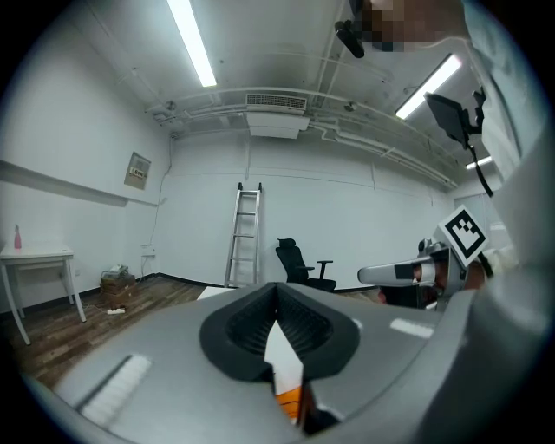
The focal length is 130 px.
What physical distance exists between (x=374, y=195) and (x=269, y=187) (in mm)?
1998

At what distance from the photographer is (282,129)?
71.88 inches

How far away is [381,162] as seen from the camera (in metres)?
2.220

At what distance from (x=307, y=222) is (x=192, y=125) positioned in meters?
2.805

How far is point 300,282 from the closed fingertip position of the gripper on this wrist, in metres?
1.698

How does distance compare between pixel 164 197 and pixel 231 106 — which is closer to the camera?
pixel 231 106

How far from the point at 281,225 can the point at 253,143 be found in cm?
156.4

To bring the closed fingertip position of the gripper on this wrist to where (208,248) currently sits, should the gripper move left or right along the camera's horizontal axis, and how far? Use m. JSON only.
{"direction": "left", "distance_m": 1.100}

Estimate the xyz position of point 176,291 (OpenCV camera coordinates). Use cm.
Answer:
(-151.7, 109.7, 157.8)

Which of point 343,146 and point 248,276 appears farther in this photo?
point 343,146

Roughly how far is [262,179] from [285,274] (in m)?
1.609

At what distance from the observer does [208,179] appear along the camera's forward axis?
2.077 metres

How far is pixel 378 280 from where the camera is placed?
5.55 inches

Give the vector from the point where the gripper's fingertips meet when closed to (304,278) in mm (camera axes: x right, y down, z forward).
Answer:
(406, 769, 1616)

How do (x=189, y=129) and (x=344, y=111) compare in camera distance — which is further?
(x=189, y=129)

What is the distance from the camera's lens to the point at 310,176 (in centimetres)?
213.7

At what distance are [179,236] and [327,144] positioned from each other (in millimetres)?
3187

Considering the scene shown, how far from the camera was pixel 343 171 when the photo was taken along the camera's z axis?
7.102 feet

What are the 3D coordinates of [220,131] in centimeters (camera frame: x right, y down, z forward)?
(-101.6, -166.2, 205.5)

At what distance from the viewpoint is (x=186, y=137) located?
2.110 m

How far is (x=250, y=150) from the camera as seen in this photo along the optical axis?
2.142m

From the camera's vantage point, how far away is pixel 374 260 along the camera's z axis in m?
2.033

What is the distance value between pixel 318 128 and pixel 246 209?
1693 mm

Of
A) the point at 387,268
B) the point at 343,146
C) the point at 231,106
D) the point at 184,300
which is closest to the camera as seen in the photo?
the point at 387,268

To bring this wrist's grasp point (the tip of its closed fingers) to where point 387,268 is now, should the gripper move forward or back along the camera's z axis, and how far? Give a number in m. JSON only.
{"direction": "forward", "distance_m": 0.028}

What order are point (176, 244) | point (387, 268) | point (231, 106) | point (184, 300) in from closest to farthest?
point (387, 268) < point (184, 300) < point (231, 106) < point (176, 244)

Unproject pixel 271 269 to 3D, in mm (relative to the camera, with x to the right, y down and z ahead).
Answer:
(-56, 777, 2004)
